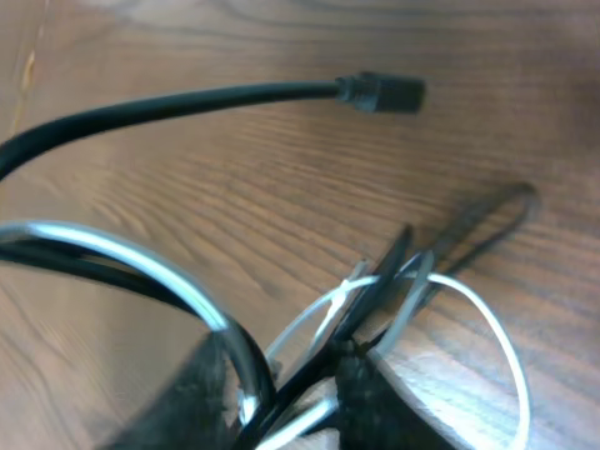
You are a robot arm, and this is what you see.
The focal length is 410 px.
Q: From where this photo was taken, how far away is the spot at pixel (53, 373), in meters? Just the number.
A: 0.495
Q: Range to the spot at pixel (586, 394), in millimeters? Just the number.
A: 186
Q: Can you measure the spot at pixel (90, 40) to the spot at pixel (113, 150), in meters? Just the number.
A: 0.211
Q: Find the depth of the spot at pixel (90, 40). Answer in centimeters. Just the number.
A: 56.1
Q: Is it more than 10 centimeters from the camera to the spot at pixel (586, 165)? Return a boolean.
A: true
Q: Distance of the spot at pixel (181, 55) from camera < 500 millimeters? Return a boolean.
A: true
